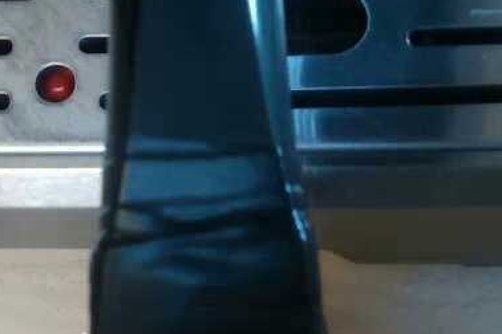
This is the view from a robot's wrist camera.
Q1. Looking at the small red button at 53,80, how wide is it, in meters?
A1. 0.010 meters

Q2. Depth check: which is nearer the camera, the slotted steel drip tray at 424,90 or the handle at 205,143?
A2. The handle

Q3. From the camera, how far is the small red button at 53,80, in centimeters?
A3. 22.0 centimeters

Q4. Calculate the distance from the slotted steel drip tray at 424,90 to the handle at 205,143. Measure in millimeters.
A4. 134 millimeters

